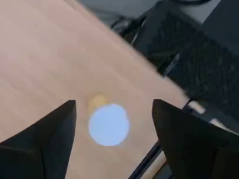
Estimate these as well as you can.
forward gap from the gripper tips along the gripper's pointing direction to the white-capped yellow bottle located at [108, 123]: 0.8 cm
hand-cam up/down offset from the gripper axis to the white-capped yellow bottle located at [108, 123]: 1.7 cm down
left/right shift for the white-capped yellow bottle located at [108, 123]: 0.2 cm left
